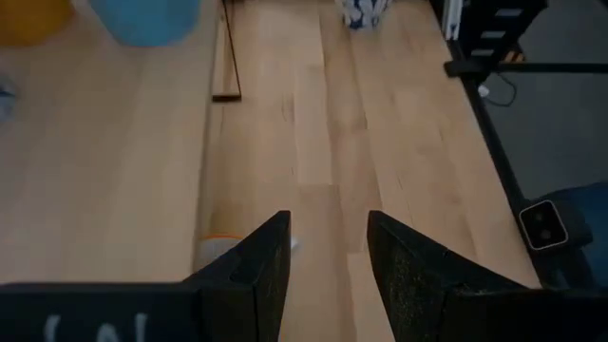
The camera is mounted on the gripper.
The estimated depth of point (x=149, y=297) from the camera is 3.4 cm.
The estimated depth of point (x=168, y=272) from the camera is 16.1 cm.
The estimated depth of point (x=538, y=106) from the camera is 154.5 cm.
The estimated depth of point (x=111, y=248) from the camera is 16.5 cm.
The estimated depth of point (x=360, y=194) from the camera is 35.2 cm.
The estimated depth of point (x=179, y=256) from the camera is 16.6 cm.
In camera coordinates, point (x=86, y=219) has a depth of 17.2 cm.
